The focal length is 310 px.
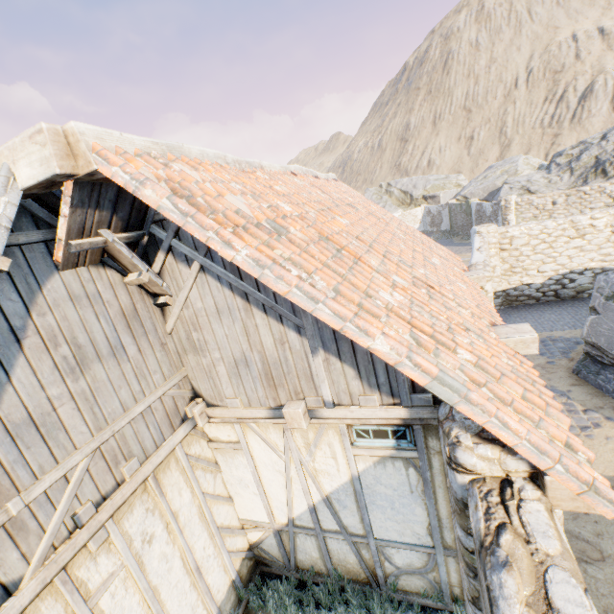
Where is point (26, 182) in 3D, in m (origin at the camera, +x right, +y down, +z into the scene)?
(-2.00, -0.88, 2.19)

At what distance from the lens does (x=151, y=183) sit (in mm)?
2129

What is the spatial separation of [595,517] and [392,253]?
484 cm

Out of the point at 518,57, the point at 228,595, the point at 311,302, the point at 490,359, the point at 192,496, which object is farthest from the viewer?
the point at 518,57

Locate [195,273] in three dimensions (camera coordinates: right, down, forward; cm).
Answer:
(-118, -35, 324)

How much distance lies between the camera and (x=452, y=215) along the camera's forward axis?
1222 inches

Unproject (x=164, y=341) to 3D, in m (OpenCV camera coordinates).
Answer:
(-1.66, 0.40, 3.59)

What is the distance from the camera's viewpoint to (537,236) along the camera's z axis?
10852 mm

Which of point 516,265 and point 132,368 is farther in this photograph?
point 516,265

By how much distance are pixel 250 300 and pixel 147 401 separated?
1.54 meters

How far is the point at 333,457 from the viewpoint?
366 cm

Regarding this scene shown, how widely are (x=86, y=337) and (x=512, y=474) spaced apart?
11.8 ft

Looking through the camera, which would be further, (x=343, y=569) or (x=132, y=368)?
(x=343, y=569)

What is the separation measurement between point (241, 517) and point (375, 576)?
2.04m

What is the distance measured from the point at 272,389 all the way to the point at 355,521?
210 centimetres

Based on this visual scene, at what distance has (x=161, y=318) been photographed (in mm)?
3590

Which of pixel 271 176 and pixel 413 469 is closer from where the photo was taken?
pixel 413 469

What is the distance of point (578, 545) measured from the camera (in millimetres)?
4203

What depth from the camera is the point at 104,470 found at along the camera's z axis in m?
2.78

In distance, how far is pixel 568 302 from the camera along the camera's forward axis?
1098 cm

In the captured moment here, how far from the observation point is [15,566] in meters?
2.15

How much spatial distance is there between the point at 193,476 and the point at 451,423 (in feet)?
10.6

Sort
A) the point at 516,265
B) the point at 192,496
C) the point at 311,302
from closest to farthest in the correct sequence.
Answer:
the point at 311,302 → the point at 192,496 → the point at 516,265
